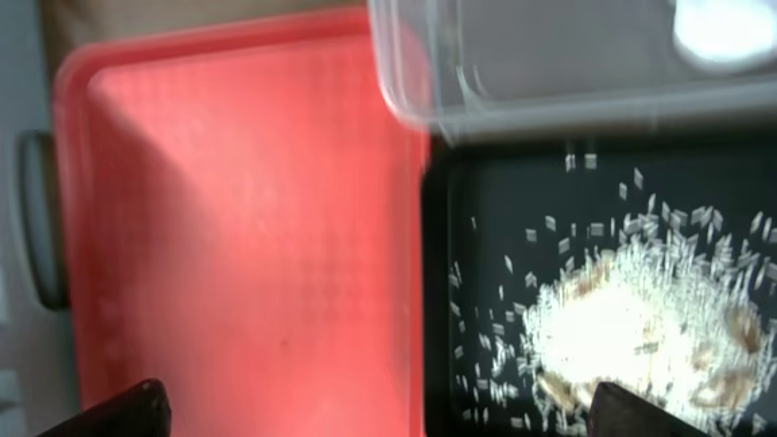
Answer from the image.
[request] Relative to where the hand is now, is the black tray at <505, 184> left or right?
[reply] My answer: right.
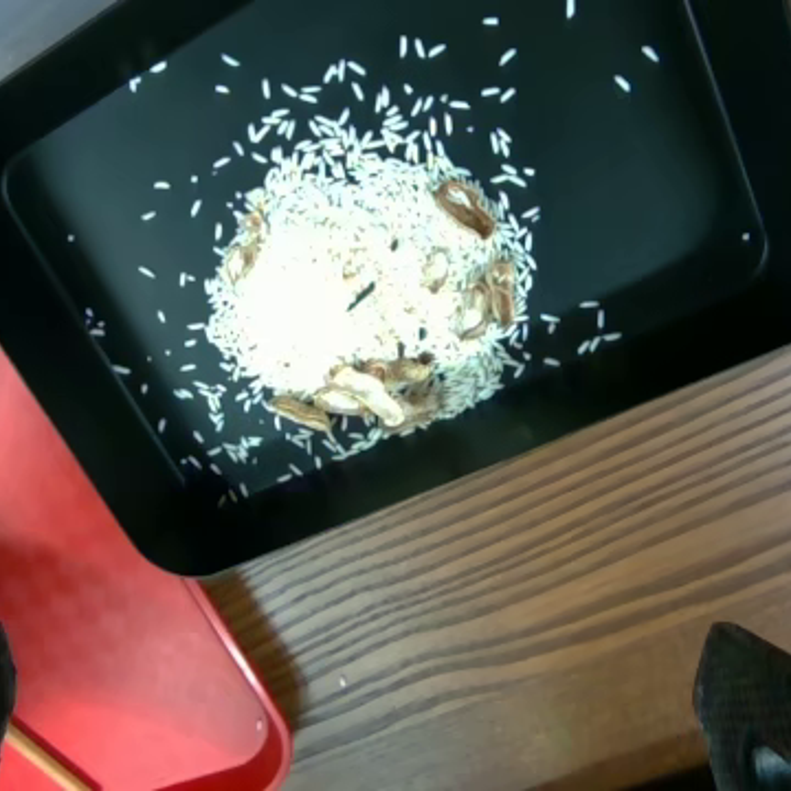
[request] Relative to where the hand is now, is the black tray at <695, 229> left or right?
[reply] My answer: right.
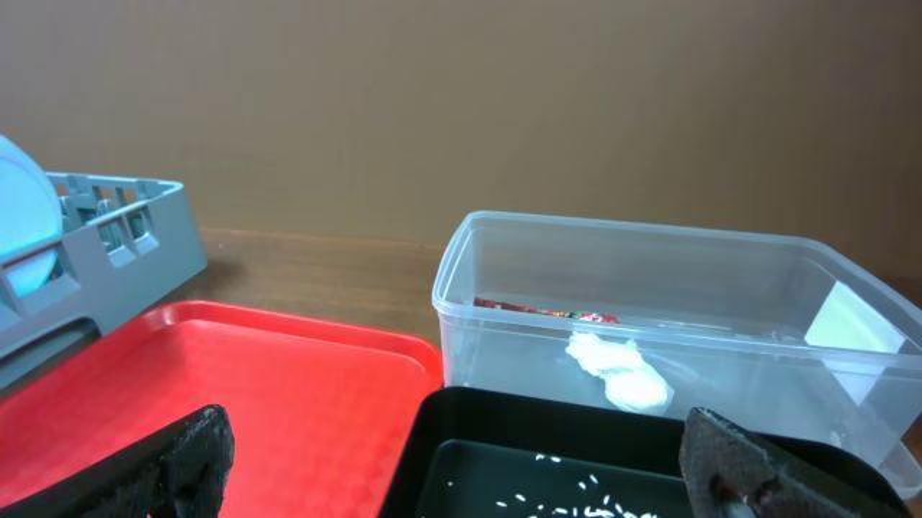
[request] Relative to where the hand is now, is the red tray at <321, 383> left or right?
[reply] My answer: left.
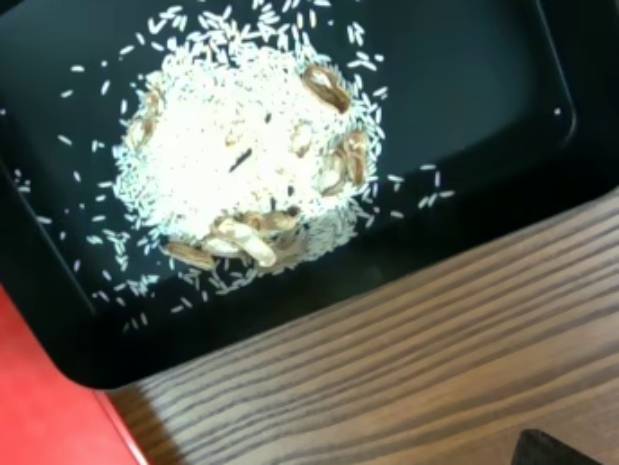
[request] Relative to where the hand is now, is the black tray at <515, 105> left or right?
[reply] My answer: right.
